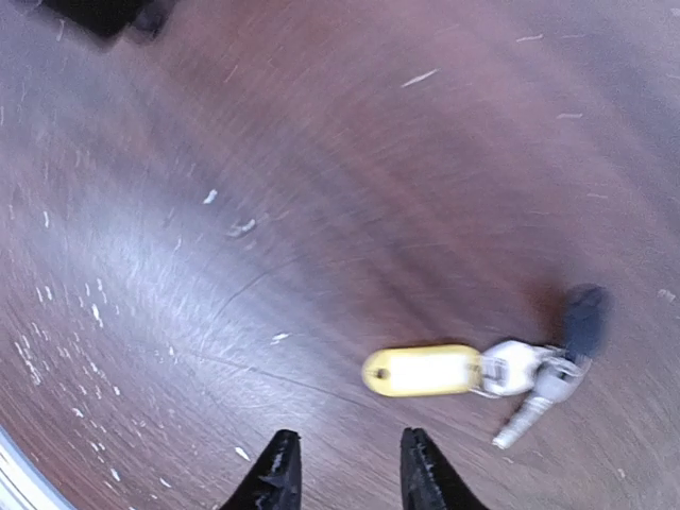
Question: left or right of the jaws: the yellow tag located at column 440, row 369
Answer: right

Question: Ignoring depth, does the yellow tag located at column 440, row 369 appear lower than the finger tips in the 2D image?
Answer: no

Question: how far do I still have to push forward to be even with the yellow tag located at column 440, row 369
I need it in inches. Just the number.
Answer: 2.0

